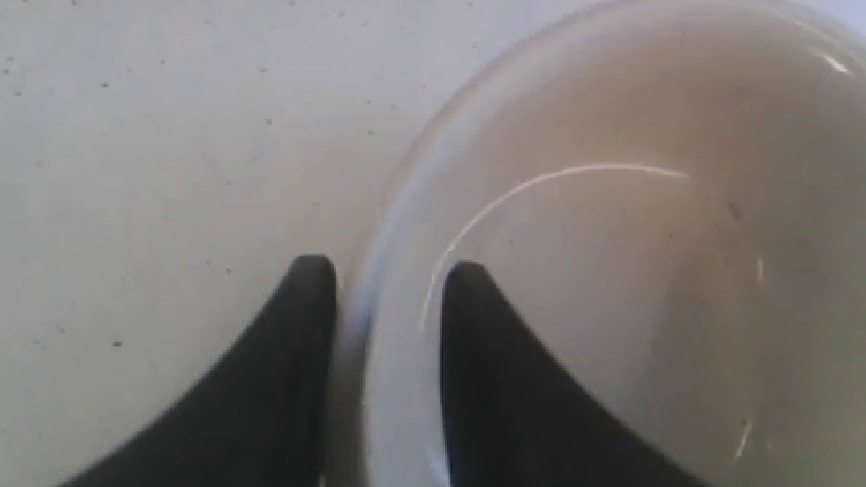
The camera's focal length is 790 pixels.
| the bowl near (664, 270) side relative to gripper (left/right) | right |
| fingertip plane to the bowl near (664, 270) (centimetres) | 4 |
